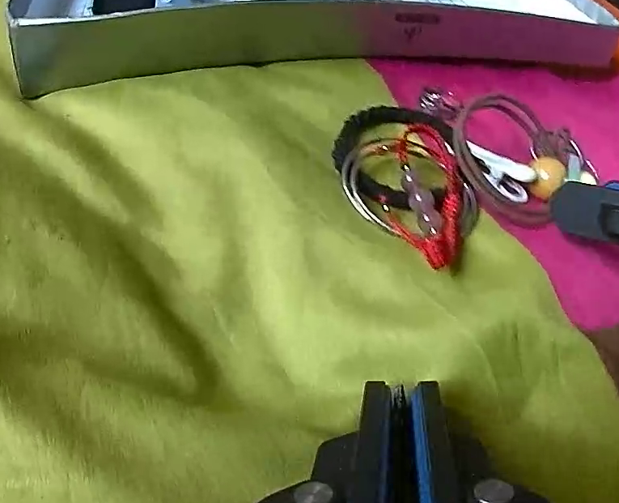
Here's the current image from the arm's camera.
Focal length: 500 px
The estimated depth of pixel (530, 384) from the camera is 0.128 m.
Depth-wise, of pixel (26, 257) and pixel (52, 98), the nearer is pixel (26, 257).
From the lens, pixel (93, 345) is about 0.108 m away.
When pixel (413, 437) and pixel (154, 294) are compared by camera distance, the farther is pixel (154, 294).
Pixel (565, 407) has a depth from the camera of 0.124 m.
